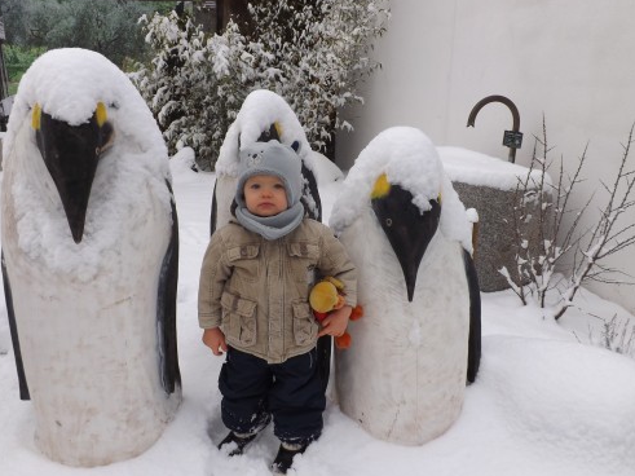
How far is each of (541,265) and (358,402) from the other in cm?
212

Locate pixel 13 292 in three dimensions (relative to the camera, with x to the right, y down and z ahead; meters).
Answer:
(-0.95, 0.17, 1.64)

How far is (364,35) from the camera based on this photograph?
6.82 meters

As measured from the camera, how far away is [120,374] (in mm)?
1672

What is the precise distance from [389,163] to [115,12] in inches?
646

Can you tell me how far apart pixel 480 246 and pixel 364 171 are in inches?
79.1

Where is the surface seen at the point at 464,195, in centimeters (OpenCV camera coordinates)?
(96, -28, 345)

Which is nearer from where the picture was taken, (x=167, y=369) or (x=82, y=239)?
(x=82, y=239)

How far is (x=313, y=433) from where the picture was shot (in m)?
1.88

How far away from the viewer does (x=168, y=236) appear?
1.74 metres

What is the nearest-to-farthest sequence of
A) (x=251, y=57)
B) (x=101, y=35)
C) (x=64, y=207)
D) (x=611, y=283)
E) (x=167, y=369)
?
(x=64, y=207) < (x=167, y=369) < (x=611, y=283) < (x=251, y=57) < (x=101, y=35)

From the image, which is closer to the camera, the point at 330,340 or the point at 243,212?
the point at 243,212

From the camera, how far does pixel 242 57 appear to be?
22.2ft

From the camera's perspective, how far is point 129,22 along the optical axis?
608 inches

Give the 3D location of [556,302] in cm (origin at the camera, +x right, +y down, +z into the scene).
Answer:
(157, 42, 346)

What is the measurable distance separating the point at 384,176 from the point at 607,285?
8.41 feet

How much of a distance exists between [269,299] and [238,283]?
0.12 meters

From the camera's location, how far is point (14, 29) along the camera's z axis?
14.7 m

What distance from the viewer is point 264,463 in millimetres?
1852

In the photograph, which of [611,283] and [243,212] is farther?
[611,283]

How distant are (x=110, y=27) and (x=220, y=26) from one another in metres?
9.78

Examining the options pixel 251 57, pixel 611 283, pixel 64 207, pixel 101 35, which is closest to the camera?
pixel 64 207

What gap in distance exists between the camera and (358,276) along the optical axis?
180 centimetres
